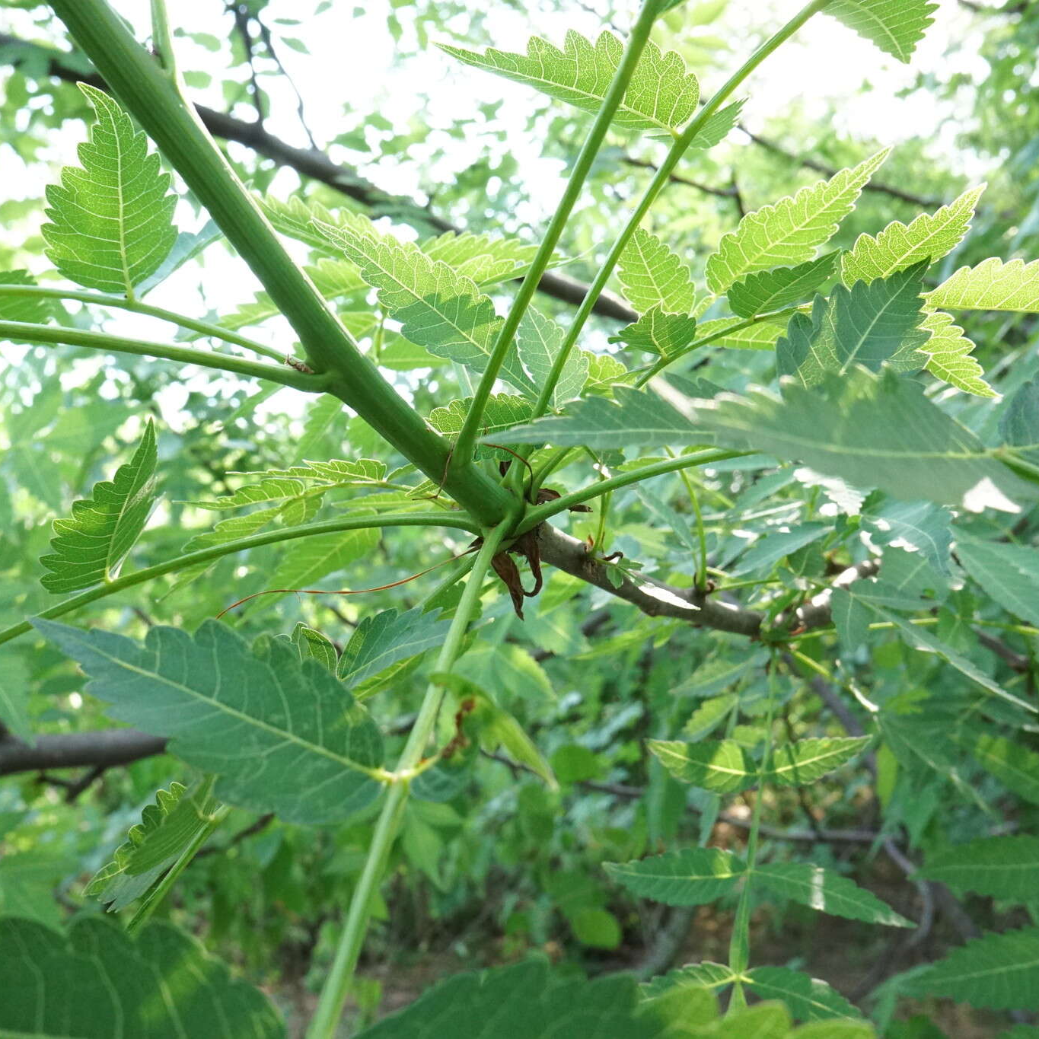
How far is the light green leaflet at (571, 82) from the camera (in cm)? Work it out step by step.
Edge pixels: (443, 46), (665, 133)
Physical span ≈ 6.5 cm
Apparent span = √((665 − 443)² + (133 − 46)²) = 238 px
Focal length ≈ 950 px
Distance from the camera = focal length × physical span ÷ apparent span = 950 × 6.5 ÷ 238 = 25.9 cm
